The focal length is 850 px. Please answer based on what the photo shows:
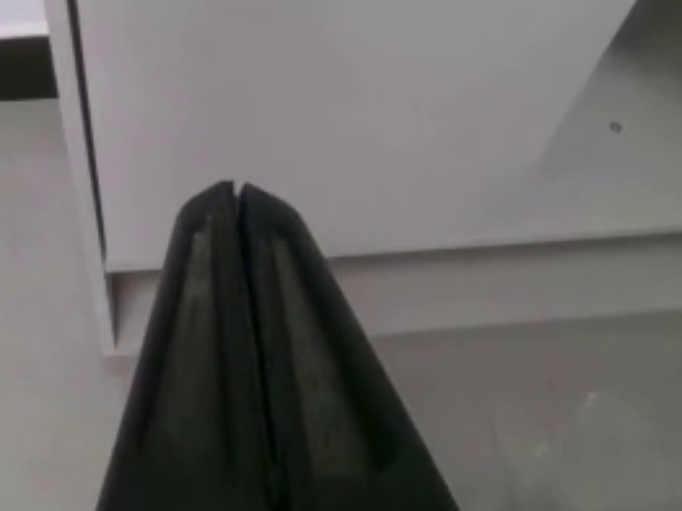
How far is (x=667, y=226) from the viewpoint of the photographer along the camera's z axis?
1.710 feet

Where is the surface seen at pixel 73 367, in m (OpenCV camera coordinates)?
(-0.174, 0.073, 0.530)

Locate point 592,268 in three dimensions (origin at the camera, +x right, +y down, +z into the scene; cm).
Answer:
(16.8, 0.9, 62.6)

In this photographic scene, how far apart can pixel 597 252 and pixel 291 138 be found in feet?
1.070

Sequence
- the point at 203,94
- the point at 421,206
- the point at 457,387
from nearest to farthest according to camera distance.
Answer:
the point at 203,94 → the point at 421,206 → the point at 457,387

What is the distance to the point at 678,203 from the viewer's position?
52.7cm

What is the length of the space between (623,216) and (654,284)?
0.136 metres

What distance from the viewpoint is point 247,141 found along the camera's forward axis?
1.211ft

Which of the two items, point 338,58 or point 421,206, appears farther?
point 421,206

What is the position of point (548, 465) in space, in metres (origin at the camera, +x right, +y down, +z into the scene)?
(0.126, 0.132, 0.567)

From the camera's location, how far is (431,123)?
387 mm

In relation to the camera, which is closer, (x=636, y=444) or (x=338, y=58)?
(x=338, y=58)

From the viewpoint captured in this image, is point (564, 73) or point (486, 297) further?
point (486, 297)

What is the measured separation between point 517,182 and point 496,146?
0.122 ft

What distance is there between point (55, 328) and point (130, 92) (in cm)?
26.6

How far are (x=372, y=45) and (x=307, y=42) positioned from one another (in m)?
0.027

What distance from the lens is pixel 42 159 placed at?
1.971ft

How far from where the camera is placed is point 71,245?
0.574 m

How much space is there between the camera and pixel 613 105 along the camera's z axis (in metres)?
0.551

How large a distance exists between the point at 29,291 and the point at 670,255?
0.445 meters

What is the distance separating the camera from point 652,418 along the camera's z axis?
23.61 inches

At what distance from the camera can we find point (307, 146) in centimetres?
38.1

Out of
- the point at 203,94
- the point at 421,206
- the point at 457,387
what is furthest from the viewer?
the point at 457,387
